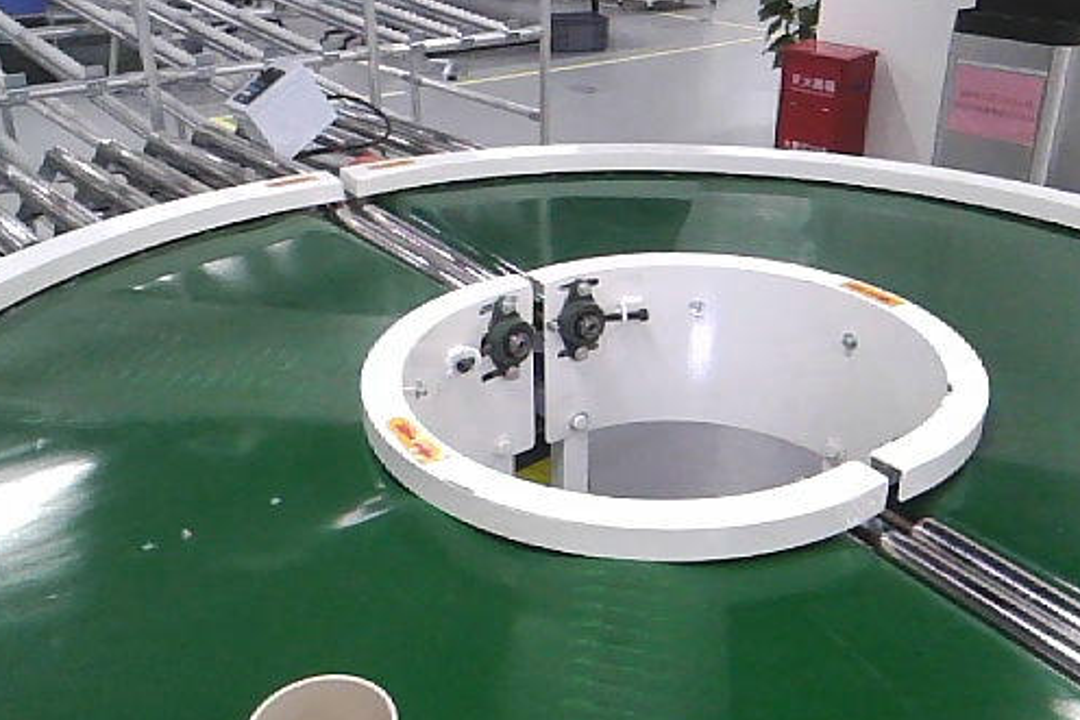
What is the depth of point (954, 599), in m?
0.833
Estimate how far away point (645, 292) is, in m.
1.363
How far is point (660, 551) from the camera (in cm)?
84.1
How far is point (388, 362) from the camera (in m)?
1.102
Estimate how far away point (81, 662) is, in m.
0.765
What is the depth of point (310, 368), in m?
1.168
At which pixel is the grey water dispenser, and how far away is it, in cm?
(1037, 81), 324.1 cm
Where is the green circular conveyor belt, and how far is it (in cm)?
(116, 514), 93.3 cm
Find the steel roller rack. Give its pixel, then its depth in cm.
(142, 25), 230.4 cm
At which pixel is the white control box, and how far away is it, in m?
(286, 112), 2.061 m
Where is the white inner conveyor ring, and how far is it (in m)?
(621, 405), 1.427 m
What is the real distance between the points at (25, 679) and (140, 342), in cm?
58.2
